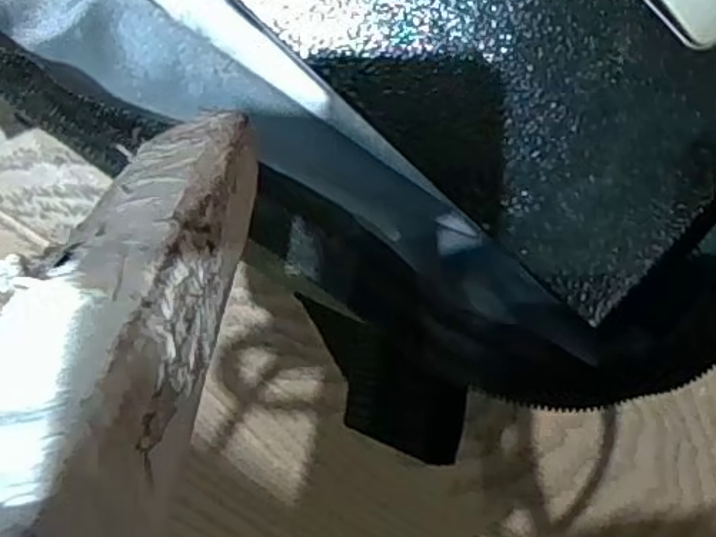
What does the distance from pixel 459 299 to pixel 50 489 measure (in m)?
0.166

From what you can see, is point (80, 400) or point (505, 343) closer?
point (80, 400)

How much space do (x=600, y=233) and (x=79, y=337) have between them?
0.551ft

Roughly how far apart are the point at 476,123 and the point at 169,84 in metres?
0.072

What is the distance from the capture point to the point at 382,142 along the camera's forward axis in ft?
0.727

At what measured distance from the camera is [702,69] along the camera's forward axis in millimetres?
219

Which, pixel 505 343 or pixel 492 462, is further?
pixel 492 462

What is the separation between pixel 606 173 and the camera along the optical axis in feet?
0.736

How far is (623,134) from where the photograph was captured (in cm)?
22.2

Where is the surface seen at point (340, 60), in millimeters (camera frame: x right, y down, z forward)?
(-3, -48, 216)

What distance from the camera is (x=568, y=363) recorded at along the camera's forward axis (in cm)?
22.5

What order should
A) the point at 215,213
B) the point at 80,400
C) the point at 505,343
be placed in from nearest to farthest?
the point at 80,400 → the point at 215,213 → the point at 505,343

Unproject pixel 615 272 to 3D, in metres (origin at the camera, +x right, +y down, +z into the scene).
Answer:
(0.066, 0.001, 0.231)

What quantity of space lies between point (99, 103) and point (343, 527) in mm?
244

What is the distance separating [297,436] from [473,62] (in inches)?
8.40

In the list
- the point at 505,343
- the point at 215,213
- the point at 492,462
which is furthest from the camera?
the point at 492,462

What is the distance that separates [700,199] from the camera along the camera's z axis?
0.746ft

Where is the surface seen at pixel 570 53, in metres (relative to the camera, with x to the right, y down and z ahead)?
(0.052, -0.052, 0.217)

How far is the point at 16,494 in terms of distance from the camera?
71mm

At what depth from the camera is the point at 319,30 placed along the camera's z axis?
21.4 cm

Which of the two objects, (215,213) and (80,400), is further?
(215,213)

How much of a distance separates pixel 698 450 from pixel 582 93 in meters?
0.244

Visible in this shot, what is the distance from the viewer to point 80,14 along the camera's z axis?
0.720 ft
